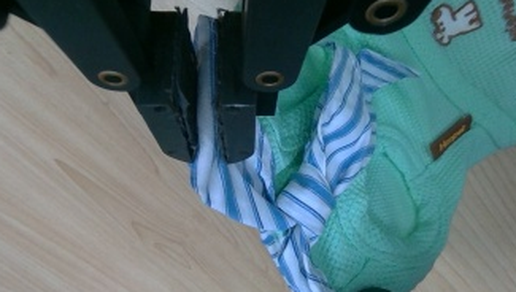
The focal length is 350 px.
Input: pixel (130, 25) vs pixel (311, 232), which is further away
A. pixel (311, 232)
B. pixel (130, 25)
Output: A.
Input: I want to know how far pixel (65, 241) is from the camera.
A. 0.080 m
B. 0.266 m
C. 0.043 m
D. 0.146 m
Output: B.
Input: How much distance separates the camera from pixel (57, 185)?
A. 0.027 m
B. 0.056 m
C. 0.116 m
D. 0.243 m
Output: D.
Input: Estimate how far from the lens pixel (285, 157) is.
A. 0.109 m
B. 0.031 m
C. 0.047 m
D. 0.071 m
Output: A.
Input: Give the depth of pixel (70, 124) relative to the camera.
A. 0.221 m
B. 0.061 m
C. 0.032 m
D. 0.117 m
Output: A.
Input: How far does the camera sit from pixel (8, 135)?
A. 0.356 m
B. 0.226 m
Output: B.
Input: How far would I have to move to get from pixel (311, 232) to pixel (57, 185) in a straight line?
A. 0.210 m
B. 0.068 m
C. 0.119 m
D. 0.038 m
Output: A.
